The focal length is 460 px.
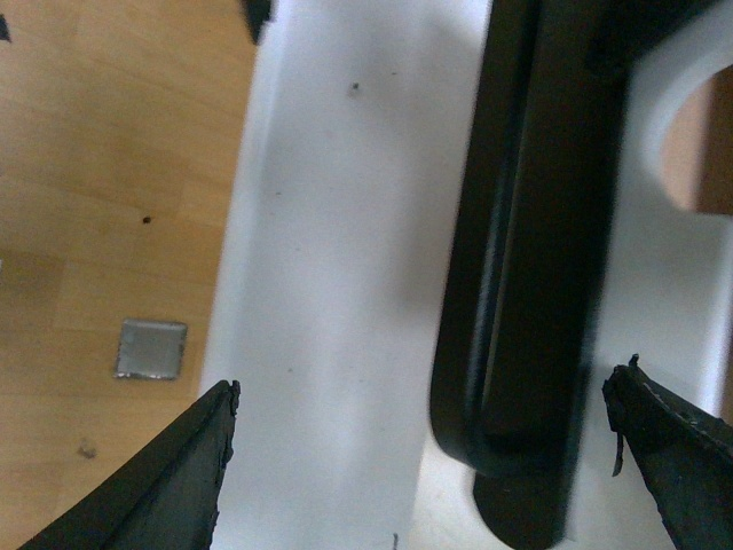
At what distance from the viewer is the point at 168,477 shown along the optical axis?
0.072 metres

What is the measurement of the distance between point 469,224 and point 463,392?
0.134 ft

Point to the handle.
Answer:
(528,229)

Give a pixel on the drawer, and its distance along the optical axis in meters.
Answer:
(345, 229), 0.273 meters

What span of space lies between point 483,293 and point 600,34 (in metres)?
0.072

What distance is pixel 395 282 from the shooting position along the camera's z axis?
298mm

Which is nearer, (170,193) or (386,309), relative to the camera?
(386,309)

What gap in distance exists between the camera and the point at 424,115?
0.304 metres

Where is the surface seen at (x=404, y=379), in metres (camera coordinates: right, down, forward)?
(0.025, 0.067, 0.308)

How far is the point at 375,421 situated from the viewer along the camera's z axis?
295 millimetres

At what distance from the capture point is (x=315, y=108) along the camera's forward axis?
256mm

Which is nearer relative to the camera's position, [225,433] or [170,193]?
[225,433]

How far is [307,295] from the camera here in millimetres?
261

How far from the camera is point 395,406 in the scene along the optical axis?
30.5cm

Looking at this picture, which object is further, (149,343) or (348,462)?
(149,343)

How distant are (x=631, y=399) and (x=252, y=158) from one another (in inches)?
8.07

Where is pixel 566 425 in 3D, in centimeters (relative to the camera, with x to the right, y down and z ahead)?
(5.0, 3.6, 11.3)

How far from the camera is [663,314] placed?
103mm

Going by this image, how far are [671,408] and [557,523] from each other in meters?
0.047
